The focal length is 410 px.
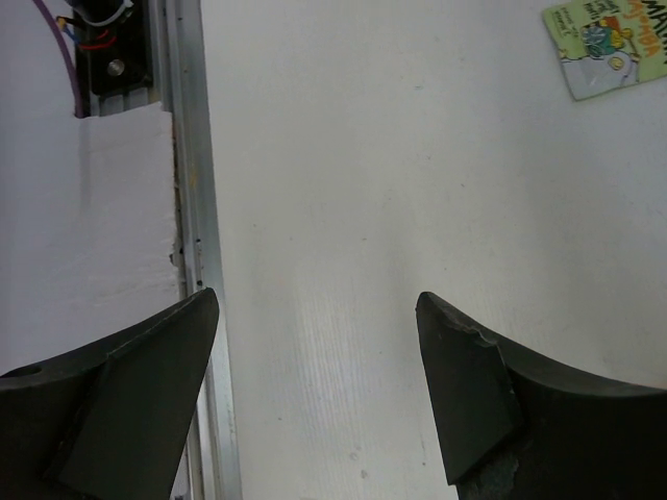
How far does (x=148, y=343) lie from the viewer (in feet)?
0.31

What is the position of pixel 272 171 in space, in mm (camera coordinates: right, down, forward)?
(-57, -79, 381)

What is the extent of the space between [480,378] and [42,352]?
18.17 inches

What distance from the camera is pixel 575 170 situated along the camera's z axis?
324 mm

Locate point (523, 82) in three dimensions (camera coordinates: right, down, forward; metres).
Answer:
(0.162, -0.148, 0.344)

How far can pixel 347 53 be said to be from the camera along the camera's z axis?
1.260 feet

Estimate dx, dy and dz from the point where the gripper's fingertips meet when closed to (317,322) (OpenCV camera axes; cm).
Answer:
(-0.8, 4.0, 20.1)

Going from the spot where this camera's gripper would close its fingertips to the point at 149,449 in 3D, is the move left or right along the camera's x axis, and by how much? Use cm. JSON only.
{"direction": "left", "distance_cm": 3.7}

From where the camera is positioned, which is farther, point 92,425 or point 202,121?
point 202,121

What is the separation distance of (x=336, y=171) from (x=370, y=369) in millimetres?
175

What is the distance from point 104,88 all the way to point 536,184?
0.44 metres

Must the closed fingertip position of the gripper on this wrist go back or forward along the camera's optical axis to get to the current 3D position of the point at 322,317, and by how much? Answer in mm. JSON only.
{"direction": "forward", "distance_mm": 201}

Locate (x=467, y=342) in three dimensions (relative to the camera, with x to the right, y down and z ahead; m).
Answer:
(0.031, 0.020, 0.096)

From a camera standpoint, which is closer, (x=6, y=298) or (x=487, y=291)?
(x=487, y=291)

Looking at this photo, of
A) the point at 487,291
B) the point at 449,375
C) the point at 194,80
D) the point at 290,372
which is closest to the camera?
the point at 449,375

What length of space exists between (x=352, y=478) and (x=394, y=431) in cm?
5.1

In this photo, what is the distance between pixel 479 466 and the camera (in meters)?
0.09

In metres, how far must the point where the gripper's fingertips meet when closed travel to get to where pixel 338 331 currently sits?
0.20

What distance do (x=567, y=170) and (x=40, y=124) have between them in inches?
21.36

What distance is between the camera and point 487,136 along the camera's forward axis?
0.34m

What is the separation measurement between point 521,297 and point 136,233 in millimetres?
357

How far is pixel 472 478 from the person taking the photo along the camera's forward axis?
0.09 m

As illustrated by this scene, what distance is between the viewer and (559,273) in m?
0.32

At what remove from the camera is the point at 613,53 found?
1.072ft

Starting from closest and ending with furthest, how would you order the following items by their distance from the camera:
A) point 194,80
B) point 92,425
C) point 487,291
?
1. point 92,425
2. point 487,291
3. point 194,80

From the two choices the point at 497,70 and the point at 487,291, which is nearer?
the point at 487,291

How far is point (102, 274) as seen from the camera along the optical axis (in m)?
0.40
